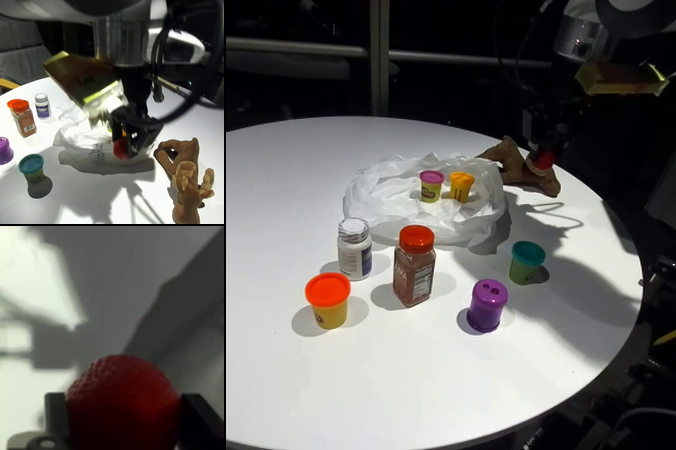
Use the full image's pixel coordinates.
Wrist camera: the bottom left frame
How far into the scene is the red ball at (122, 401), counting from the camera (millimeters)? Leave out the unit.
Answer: 152
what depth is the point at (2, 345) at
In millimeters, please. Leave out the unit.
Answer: 297
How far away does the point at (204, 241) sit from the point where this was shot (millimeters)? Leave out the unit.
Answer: 285
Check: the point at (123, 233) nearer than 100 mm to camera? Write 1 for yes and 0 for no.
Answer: 0
